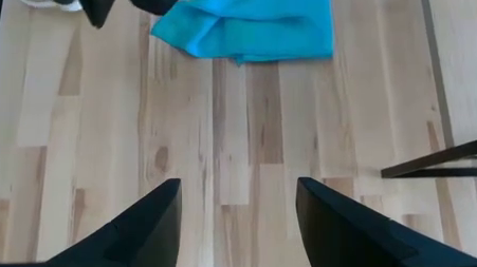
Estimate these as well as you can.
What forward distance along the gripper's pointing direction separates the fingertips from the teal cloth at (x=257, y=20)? Approx. 38 centimeters.
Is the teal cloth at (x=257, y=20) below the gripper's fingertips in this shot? No.
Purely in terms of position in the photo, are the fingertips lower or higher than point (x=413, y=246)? Higher.
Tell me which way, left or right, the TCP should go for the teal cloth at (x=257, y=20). Right.
